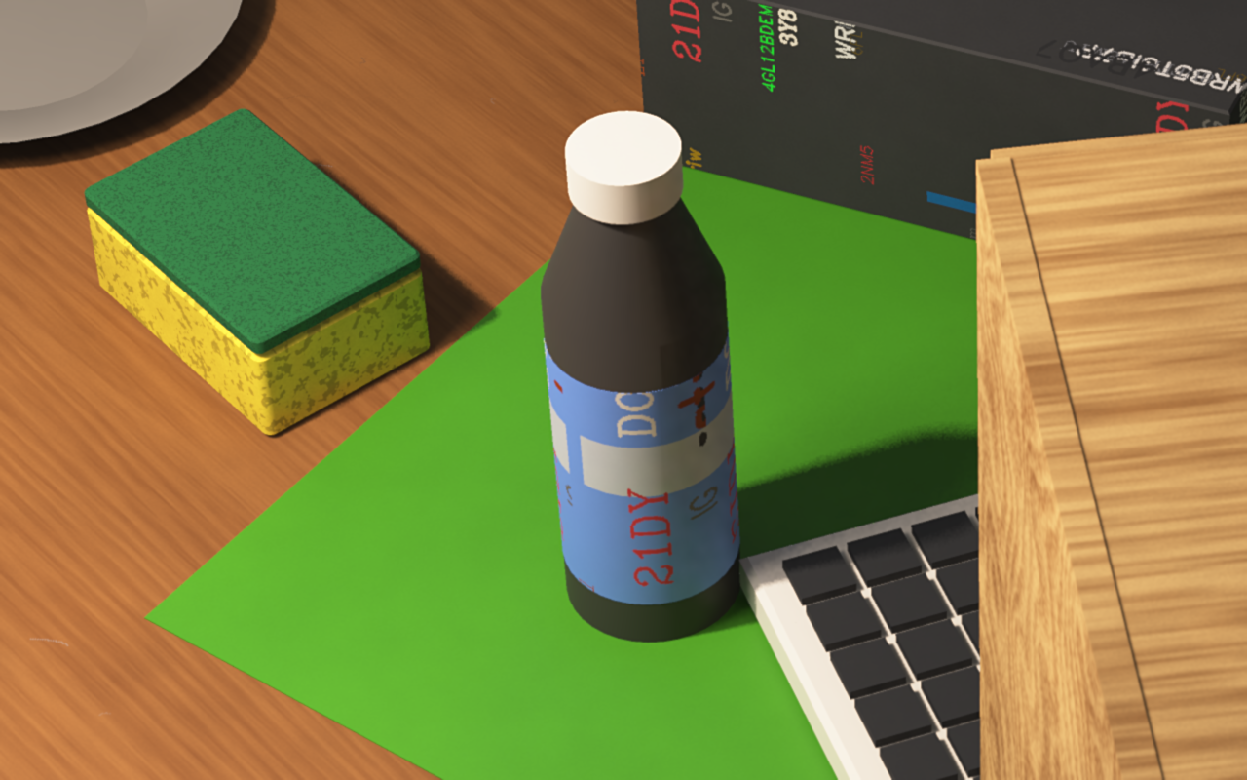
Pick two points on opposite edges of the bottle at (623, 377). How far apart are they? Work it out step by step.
Physical size ≈ 4.9 cm
Edge pixels: (548, 382), (730, 371)
Apparent size = √((730 − 548)² + (382 − 371)²) = 182 px
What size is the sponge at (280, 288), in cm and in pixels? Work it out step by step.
Physical size ≈ 9.9 cm
Edge pixels: (140, 161), (378, 376)
Apparent size = √((378 − 140)² + (376 − 161)²) = 321 px
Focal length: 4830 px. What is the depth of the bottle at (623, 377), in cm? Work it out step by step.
Distance from the camera = focal length × physical size ÷ apparent size = 4830 × 4.9 ÷ 182 = 130.0 cm
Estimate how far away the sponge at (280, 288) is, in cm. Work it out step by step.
Distance from the camera = focal length × physical size ÷ apparent size = 4830 × 9.9 ÷ 321 = 149.0 cm
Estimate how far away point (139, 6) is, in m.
1.553
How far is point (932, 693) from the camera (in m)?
1.290
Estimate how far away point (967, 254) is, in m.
1.446
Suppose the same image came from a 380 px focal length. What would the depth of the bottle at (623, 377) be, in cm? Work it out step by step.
Distance from the camera = focal length × physical size ÷ apparent size = 380 × 4.9 ÷ 182 = 10.2 cm
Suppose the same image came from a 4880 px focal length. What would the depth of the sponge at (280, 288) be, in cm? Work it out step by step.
Distance from the camera = focal length × physical size ÷ apparent size = 4880 × 9.9 ÷ 321 = 150.5 cm
